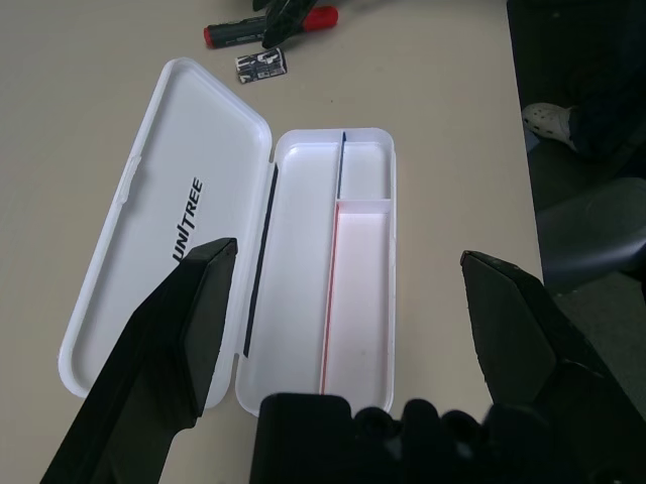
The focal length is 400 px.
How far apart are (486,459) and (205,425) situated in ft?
0.66

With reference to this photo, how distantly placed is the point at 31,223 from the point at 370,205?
258 mm

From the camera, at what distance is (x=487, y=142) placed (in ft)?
0.94

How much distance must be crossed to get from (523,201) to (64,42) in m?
0.46

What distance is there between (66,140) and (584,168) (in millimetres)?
1273

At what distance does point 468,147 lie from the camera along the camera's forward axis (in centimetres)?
28.6

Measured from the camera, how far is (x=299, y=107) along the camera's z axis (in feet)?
1.07

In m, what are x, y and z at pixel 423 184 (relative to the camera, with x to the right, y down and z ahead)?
(0.070, -0.042, 0.278)

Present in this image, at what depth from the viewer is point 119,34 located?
40.3 centimetres

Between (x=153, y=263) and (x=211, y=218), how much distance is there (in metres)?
0.05

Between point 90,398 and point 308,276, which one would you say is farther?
point 308,276

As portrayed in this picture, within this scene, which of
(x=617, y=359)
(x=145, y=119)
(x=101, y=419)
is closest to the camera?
(x=101, y=419)

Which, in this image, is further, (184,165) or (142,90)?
(142,90)

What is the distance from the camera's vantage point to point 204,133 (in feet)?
0.82

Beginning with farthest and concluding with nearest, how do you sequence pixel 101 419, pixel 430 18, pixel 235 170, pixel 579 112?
pixel 579 112 → pixel 430 18 → pixel 235 170 → pixel 101 419

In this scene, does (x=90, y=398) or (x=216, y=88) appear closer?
(x=90, y=398)

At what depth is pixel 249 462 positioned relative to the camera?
0.690 feet

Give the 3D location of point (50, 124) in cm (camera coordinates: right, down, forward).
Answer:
(-24.3, -10.8, 35.5)

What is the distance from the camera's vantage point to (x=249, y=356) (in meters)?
0.23

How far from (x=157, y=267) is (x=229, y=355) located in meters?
0.06

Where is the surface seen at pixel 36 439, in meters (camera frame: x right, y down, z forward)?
(-0.166, 0.113, 0.230)

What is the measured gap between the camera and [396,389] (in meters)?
0.22

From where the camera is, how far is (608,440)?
0.215 feet
